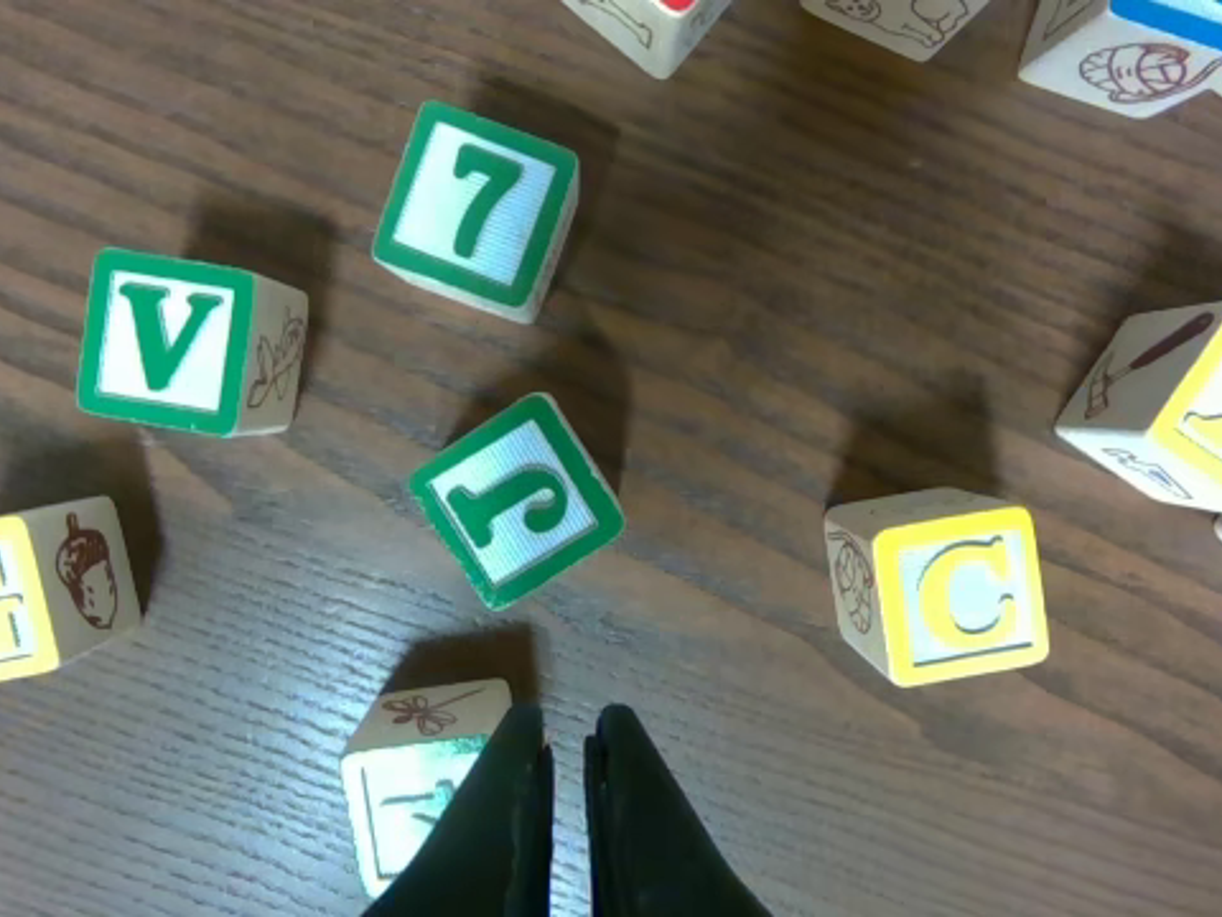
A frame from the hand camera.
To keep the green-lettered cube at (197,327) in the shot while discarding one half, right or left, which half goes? right
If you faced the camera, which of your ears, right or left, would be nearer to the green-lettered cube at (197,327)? right
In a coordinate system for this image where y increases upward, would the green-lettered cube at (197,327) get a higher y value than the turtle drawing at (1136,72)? no
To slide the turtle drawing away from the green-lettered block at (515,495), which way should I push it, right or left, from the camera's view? right
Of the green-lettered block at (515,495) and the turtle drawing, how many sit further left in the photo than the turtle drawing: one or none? one
